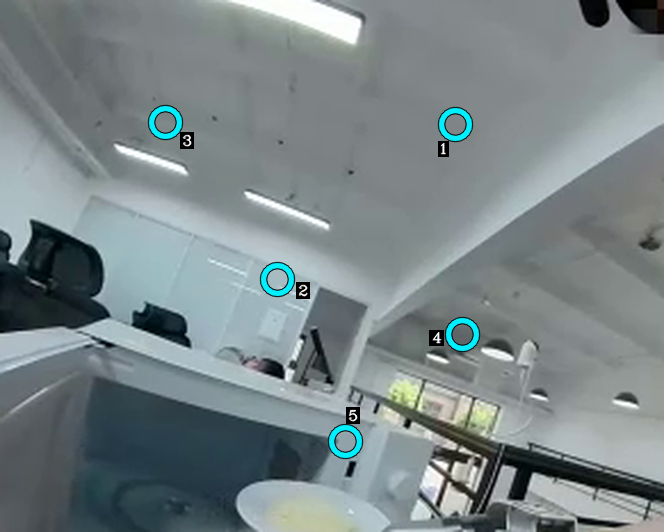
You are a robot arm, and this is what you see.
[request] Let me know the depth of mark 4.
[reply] Mark 4 sits 23.5 ft from the camera.
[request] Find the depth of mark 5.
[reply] The depth of mark 5 is 1.3 ft.
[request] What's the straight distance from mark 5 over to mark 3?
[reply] Mark 5 and mark 3 sit about 21.4 ft from each other.
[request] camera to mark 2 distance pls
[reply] In camera coordinates, mark 2 has a depth of 19.2 ft.
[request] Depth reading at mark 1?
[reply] The distance from the camera to mark 1 is 11.1 ft.
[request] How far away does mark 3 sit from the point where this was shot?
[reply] Along the camera's viewing axis, mark 3 is 18.9 ft out.
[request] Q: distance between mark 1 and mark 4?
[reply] Taking depth into account, mark 1 and mark 4 are 16.6 ft apart.
